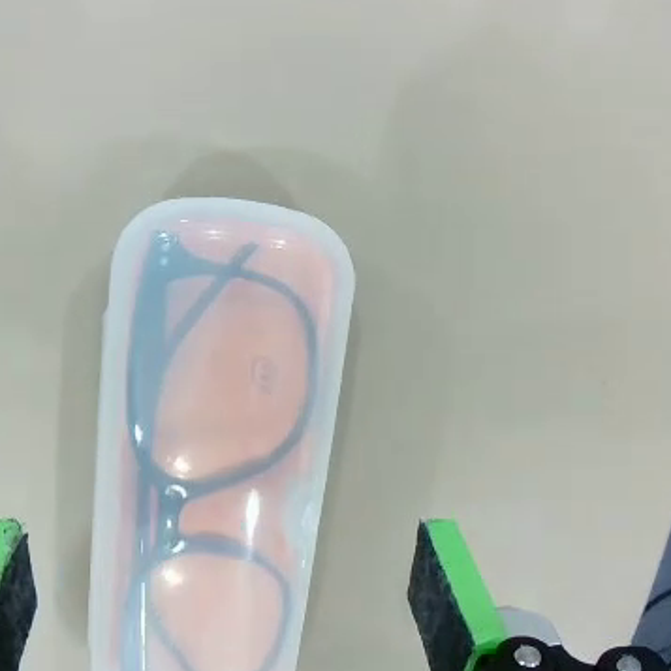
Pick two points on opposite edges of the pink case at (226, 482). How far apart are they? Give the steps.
Real span ≈ 6.9 cm
Edge pixels: (96, 464), (323, 496)
Apparent span = √((323 - 96)² + (496 - 464)²) = 229 px
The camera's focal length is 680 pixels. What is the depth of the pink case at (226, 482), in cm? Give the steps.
Distance = focal length × real span / apparent span = 680 × 6.9 / 229 = 20.5 cm
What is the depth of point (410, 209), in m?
0.187
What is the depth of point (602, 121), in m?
0.185
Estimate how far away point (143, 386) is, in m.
0.192
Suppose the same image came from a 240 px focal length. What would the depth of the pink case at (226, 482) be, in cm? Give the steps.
Distance = focal length × real span / apparent span = 240 × 6.9 / 229 = 7.2 cm
